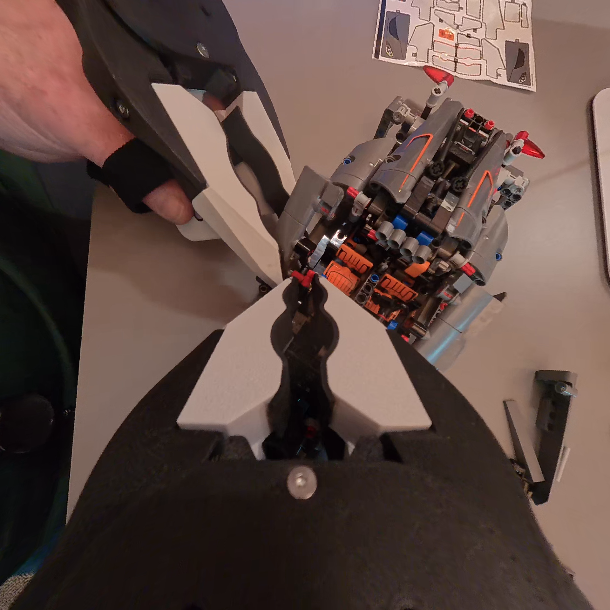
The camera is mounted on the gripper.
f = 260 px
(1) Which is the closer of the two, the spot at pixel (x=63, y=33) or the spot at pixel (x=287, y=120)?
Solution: spot at pixel (x=63, y=33)
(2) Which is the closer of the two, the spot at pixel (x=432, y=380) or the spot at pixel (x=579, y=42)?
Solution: spot at pixel (x=432, y=380)
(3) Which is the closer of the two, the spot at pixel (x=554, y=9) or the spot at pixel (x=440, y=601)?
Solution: spot at pixel (x=440, y=601)
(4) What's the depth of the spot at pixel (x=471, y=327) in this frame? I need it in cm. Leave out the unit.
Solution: 13.7
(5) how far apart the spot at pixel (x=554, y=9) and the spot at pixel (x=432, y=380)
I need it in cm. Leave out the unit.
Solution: 45.4
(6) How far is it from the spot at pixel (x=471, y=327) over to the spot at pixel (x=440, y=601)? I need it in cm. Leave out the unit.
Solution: 12.6
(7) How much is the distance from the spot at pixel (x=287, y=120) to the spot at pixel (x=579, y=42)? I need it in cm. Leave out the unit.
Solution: 32.6
